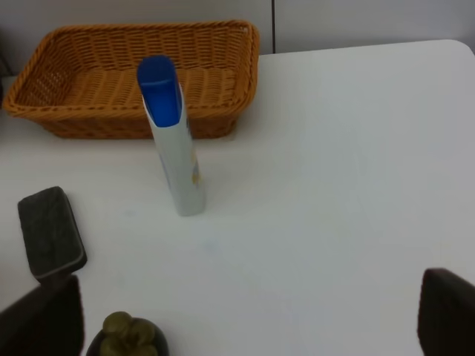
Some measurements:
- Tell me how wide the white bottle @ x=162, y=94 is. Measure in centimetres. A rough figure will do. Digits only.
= 3
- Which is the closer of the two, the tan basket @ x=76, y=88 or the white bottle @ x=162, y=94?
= white bottle
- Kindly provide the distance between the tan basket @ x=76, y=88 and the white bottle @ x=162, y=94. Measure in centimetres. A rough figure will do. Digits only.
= 33
